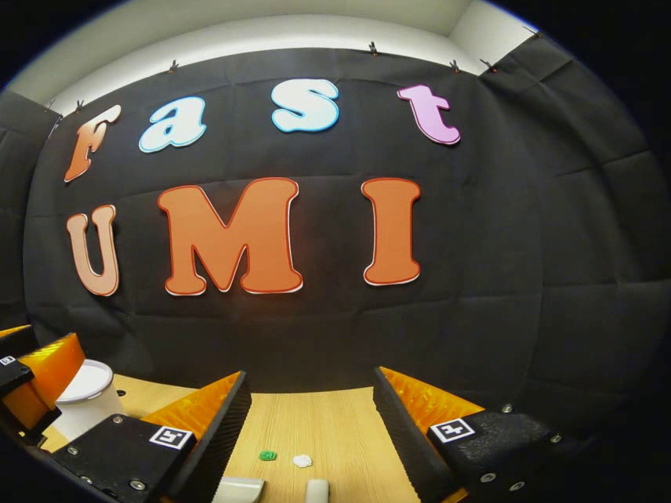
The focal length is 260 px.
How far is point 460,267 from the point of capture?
584mm

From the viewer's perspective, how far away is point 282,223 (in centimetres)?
49.3

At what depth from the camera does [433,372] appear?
0.585m

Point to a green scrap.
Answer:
[267, 456]

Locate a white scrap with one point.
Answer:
(302, 460)

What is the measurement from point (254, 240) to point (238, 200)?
10.1 centimetres

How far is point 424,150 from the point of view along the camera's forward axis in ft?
1.823

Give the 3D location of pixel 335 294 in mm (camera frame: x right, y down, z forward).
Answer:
(0, 103, 527)

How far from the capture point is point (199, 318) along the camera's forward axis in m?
0.475

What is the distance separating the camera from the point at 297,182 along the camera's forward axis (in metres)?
0.498

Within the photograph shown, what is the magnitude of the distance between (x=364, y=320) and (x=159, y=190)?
572 millimetres

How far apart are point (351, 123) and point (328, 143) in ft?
0.298

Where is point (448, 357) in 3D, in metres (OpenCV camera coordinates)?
(0.324, 0.322, 0.587)

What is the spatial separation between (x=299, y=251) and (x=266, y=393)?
0.413m

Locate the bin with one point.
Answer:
(86, 403)

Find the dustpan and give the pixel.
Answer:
[239, 493]

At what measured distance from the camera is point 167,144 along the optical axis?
43.7cm

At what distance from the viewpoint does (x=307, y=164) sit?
0.502 m
